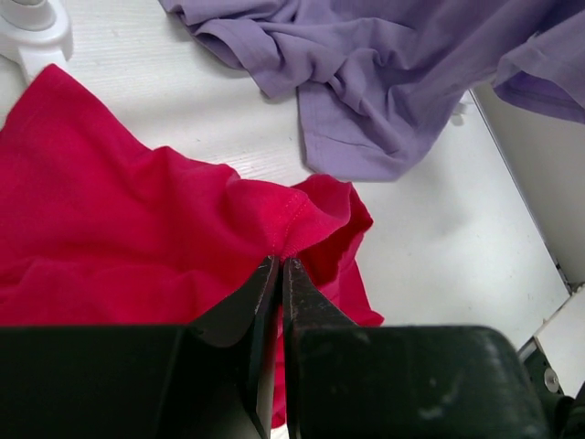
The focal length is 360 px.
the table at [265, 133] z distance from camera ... 14.8 inches
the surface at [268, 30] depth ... 14.9 inches
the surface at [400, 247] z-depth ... 16.5 inches
